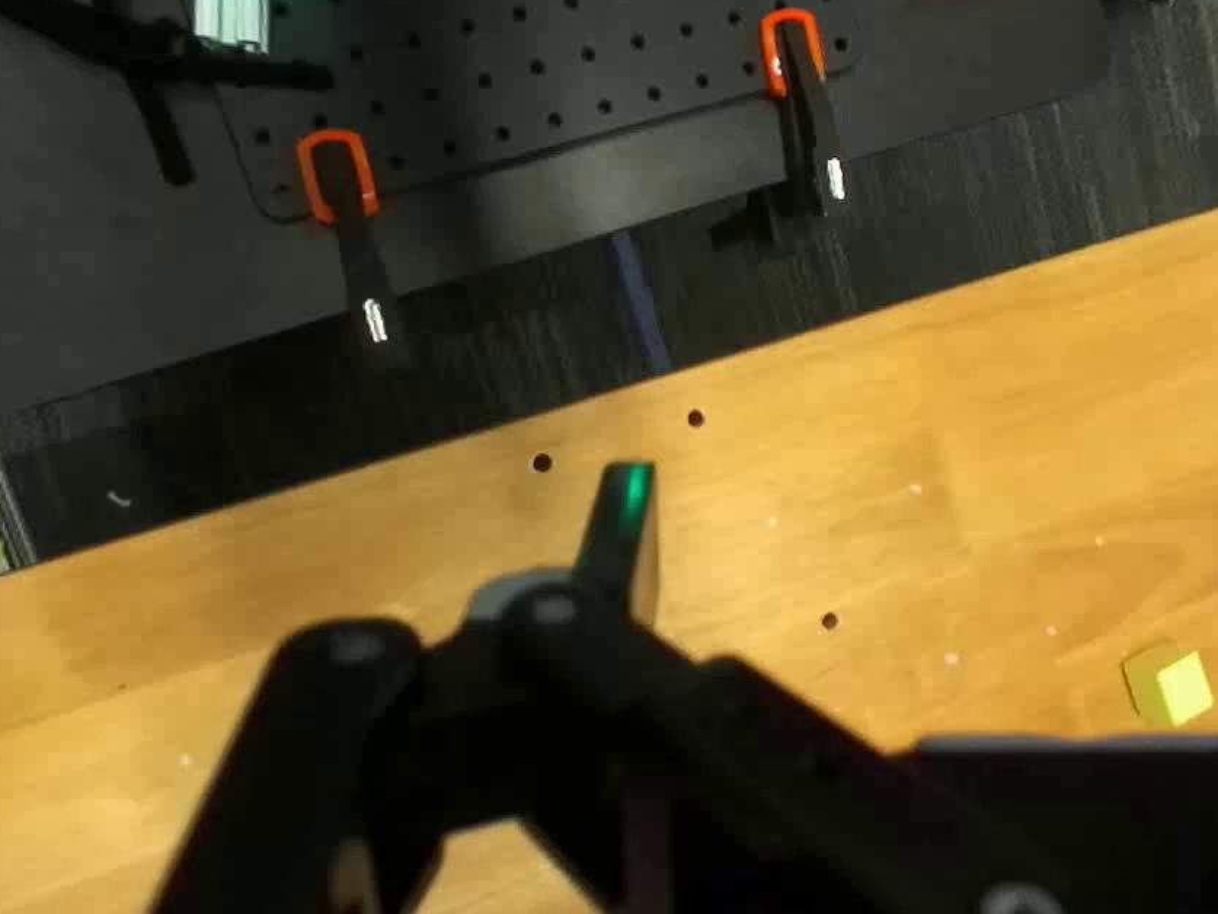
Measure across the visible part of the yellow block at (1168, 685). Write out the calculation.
Physical size ≈ 4.7 cm
Opposite edges: (1131, 699), (1205, 672)
Size in the image = sqrt((1205 - 1131)^2 + (699 - 672)^2) = 79 px
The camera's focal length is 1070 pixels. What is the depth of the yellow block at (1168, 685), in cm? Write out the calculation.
Distance from the camera = focal length * physical size / size in the image = 1070 * 4.7 / 79 = 63.7 cm
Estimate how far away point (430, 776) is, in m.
0.110
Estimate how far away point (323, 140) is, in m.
0.506
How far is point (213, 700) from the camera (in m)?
0.507
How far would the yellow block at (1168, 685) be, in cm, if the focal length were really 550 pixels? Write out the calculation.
Distance from the camera = focal length * physical size / size in the image = 550 * 4.7 / 79 = 32.7 cm
